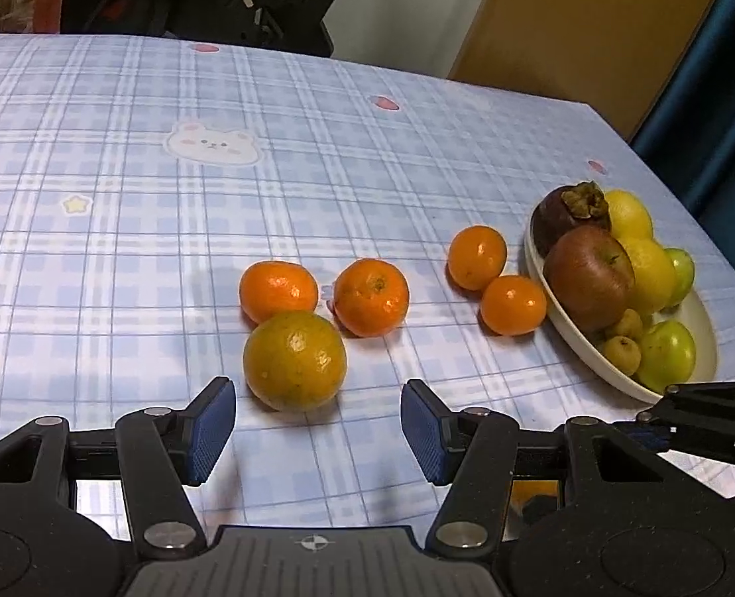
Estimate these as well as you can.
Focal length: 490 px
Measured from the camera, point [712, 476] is 11in away.
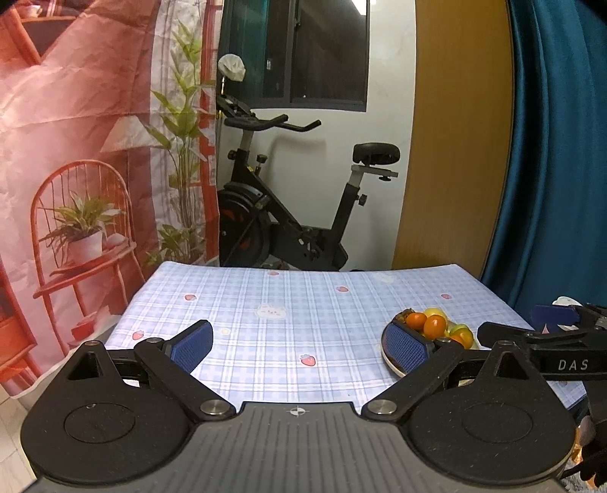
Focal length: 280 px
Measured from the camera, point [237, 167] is 54in away.
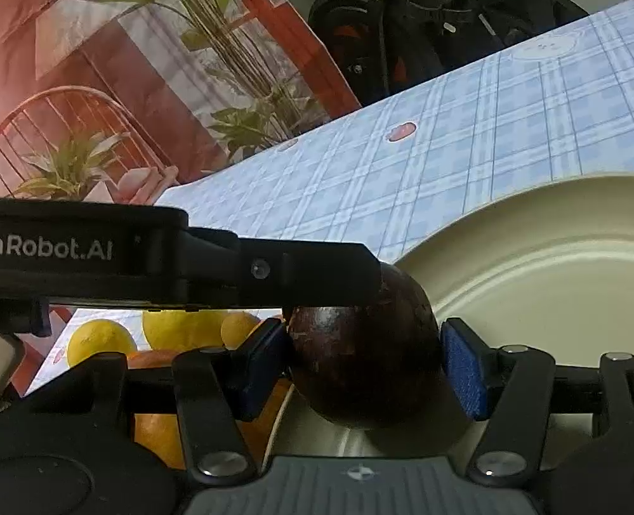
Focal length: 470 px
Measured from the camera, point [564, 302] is 7in away.
